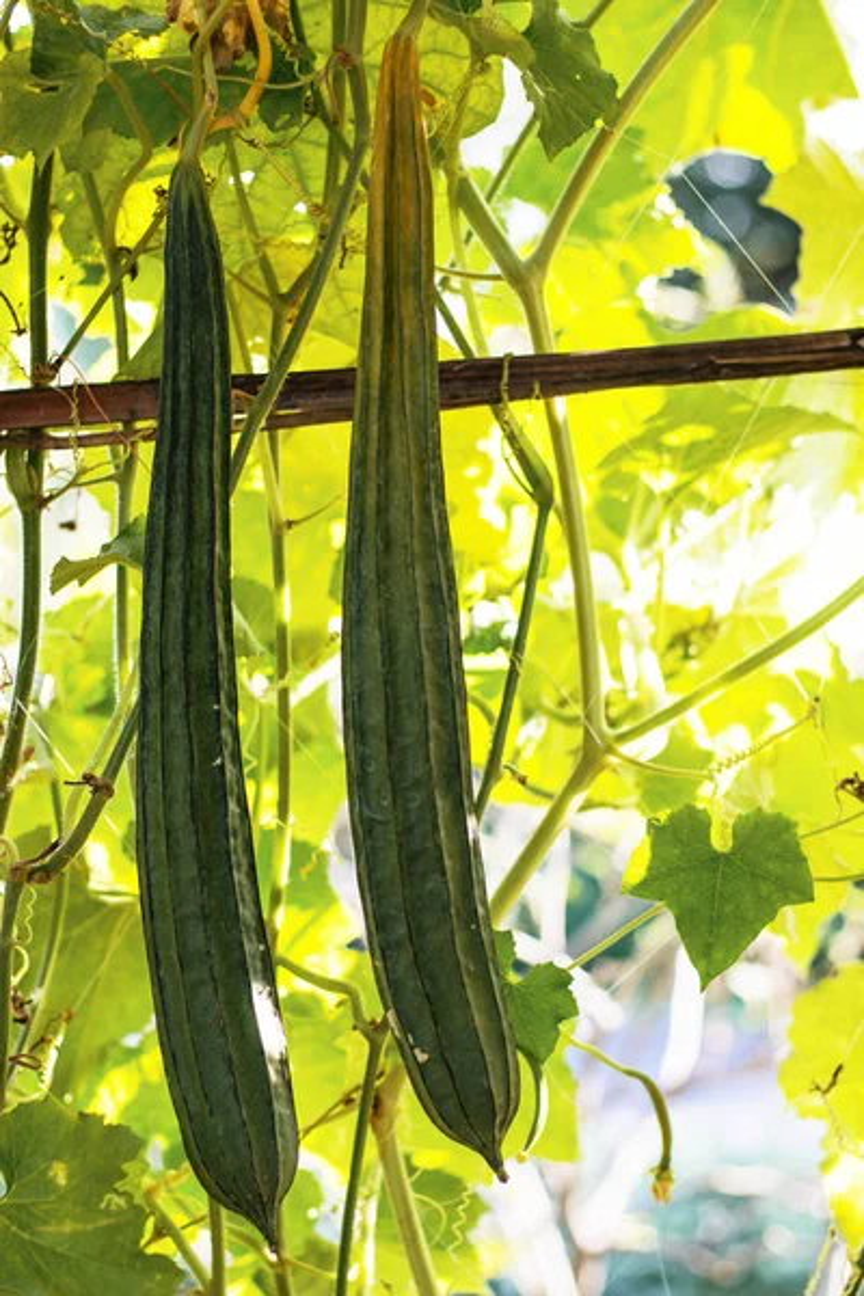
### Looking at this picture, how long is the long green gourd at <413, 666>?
0.40 meters

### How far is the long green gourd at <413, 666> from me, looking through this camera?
0.90 meters

